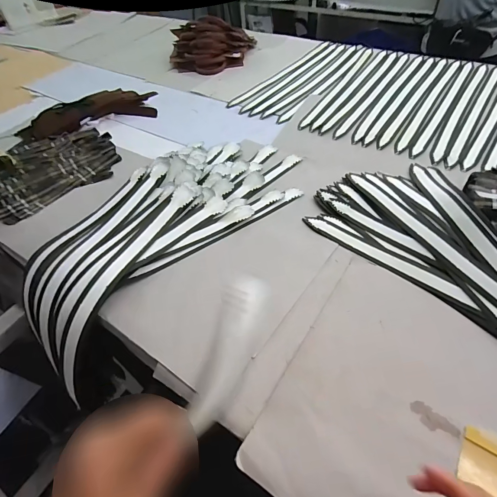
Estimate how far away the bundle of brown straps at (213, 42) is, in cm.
121.2
